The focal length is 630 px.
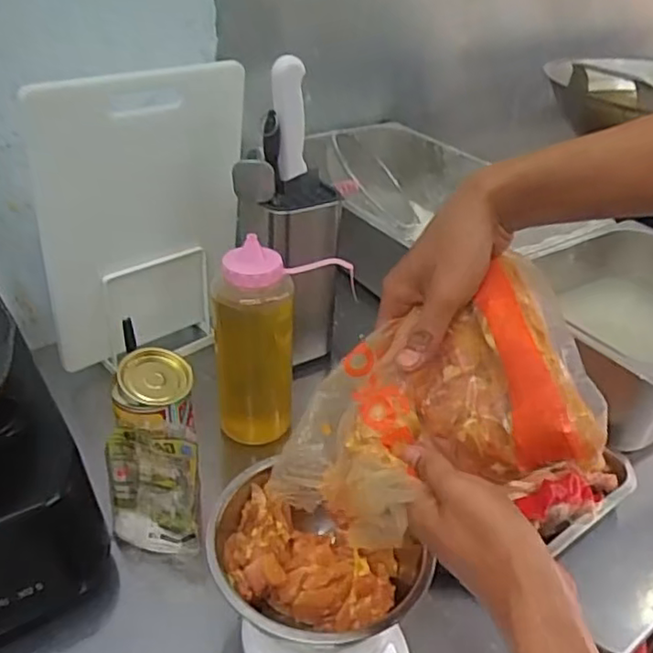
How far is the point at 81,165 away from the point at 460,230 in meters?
0.462

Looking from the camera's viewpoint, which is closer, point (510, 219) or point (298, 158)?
point (510, 219)

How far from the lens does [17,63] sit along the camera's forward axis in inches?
31.83

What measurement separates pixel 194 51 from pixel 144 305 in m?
0.361

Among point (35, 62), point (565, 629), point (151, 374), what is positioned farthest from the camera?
point (35, 62)

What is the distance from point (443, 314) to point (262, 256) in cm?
24.4

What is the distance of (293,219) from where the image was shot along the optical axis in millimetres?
720

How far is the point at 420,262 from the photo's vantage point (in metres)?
0.434

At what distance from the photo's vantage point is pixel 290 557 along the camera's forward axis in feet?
1.658

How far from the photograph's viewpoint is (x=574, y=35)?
156.6 cm

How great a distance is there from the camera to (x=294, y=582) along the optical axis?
49.1 centimetres

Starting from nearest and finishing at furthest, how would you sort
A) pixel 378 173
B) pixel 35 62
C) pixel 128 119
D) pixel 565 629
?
pixel 565 629, pixel 128 119, pixel 35 62, pixel 378 173

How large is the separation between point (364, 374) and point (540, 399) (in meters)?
0.136

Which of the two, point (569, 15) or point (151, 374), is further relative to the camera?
point (569, 15)

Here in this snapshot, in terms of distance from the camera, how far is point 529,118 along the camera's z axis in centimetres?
154.0

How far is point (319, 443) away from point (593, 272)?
0.641 metres

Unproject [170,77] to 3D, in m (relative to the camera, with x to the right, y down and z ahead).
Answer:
(-0.166, -0.265, 0.671)

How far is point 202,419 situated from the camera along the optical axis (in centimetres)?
84.4

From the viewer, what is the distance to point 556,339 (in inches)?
16.29

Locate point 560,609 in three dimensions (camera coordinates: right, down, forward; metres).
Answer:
(0.119, 0.145, 0.323)

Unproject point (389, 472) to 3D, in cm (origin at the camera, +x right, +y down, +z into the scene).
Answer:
(4.1, 9.5, 41.1)

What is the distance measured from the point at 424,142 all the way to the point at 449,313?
88.6 cm
